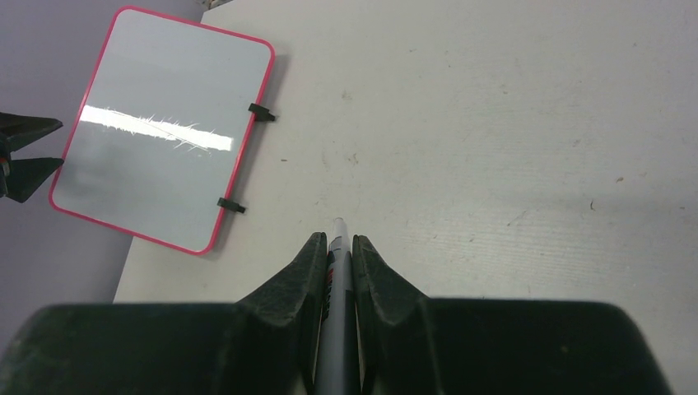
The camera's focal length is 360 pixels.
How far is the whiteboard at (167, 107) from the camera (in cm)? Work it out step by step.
True size ≈ 34.7 cm
Edges: (126, 232), (195, 23)
Size in pixels = √((195 - 126)² + (232 - 23)²) = 220 px
Depth = focal length · true size / size in pixels = 360 · 34.7 / 220 = 56.8 cm
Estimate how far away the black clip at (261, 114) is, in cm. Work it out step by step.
True size ≈ 4.2 cm
Edges: (248, 110), (275, 119)
Size in pixels = √((275 - 248)² + (119 - 110)²) = 28 px
Depth = focal length · true size / size in pixels = 360 · 4.2 / 28 = 54.0 cm
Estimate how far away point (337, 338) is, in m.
0.091
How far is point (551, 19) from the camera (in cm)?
35.1
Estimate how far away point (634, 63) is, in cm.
30.1
